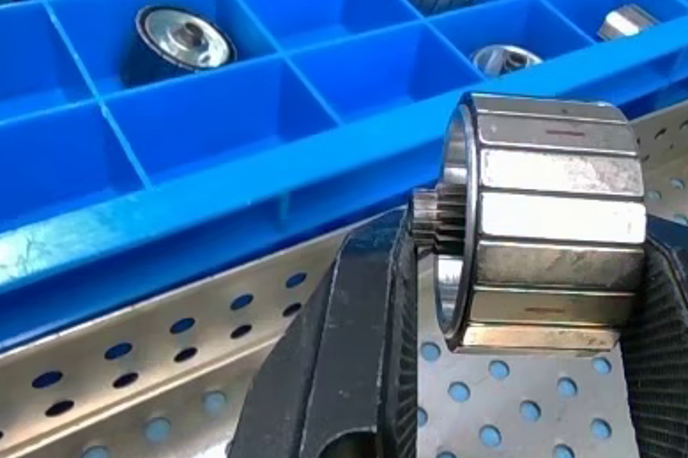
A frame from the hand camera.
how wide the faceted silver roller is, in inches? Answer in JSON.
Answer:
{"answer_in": 1.2}
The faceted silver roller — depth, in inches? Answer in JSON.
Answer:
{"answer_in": 3.4}
